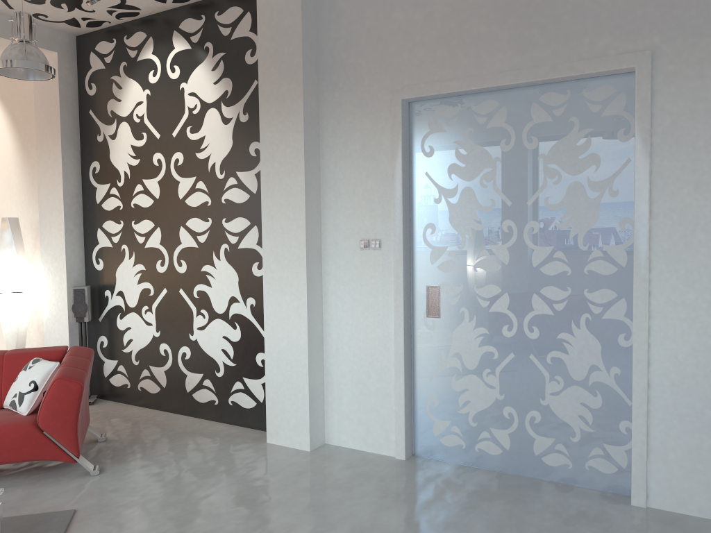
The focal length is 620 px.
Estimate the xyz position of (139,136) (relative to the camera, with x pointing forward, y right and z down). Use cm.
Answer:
(551, -193, -116)

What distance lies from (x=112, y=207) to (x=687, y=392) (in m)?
4.90

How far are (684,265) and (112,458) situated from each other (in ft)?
12.9

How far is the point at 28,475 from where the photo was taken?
4.09 metres

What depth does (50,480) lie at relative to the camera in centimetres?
400

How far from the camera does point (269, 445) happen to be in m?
4.61

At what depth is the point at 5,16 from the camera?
5323 mm

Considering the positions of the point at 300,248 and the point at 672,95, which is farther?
the point at 300,248

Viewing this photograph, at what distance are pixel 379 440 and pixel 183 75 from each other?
337 centimetres

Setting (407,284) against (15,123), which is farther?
(15,123)

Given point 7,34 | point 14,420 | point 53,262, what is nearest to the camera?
point 14,420

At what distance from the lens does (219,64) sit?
4976 millimetres

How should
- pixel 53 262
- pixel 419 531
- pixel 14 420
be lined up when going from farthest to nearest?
pixel 53 262 → pixel 14 420 → pixel 419 531

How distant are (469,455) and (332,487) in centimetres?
96

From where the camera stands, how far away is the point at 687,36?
129 inches

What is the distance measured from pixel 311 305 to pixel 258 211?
93 centimetres

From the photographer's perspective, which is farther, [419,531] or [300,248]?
[300,248]

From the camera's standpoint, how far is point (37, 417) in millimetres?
3948

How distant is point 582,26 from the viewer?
11.6 feet

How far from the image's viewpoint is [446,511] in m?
3.48

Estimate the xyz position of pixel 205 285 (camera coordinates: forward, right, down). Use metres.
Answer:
(5.19, -1.26, 0.16)

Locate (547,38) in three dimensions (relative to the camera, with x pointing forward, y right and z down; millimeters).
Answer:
(3643, 1136, -1349)

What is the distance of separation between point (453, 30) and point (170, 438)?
11.9 feet
